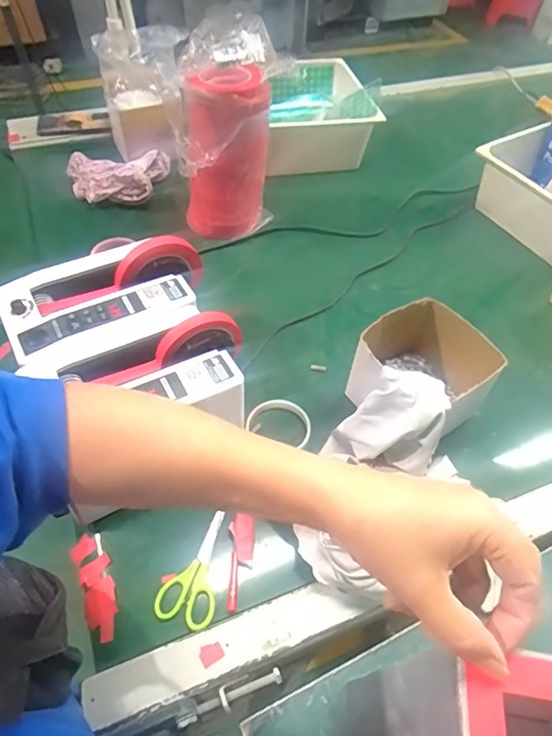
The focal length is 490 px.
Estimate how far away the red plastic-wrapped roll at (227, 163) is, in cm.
79.2
